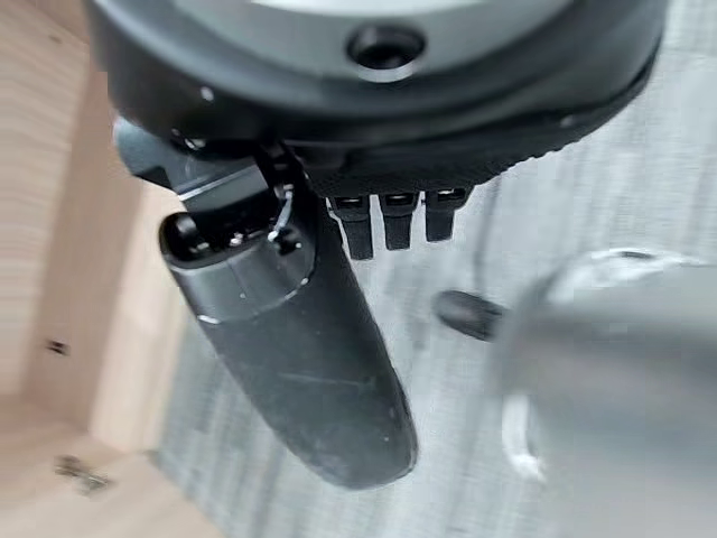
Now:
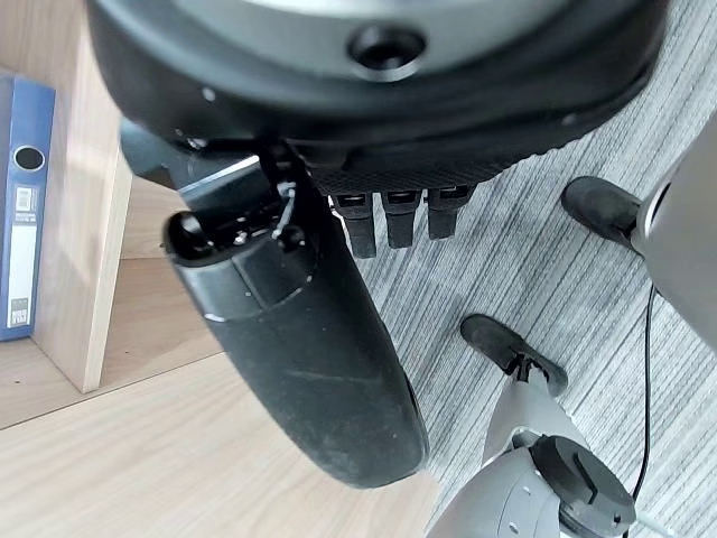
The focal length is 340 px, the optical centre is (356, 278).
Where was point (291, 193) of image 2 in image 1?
on the gripper
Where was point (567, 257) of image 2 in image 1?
hidden
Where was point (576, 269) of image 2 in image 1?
hidden
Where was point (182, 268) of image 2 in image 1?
on the gripper
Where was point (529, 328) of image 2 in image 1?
hidden
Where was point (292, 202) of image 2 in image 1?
on the gripper
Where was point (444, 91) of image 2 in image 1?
on the gripper
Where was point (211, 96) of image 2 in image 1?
on the gripper
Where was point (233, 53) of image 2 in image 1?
on the gripper
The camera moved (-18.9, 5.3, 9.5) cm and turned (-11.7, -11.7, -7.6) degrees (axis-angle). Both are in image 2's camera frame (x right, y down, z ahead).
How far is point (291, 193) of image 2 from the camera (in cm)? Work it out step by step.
Match in image 1: it moves with the camera, so can't triangulate
Depth ≈ 6.2 cm
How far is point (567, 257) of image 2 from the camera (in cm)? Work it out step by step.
Match in image 1: hidden, so can't triangulate
Depth ≈ 55.0 cm
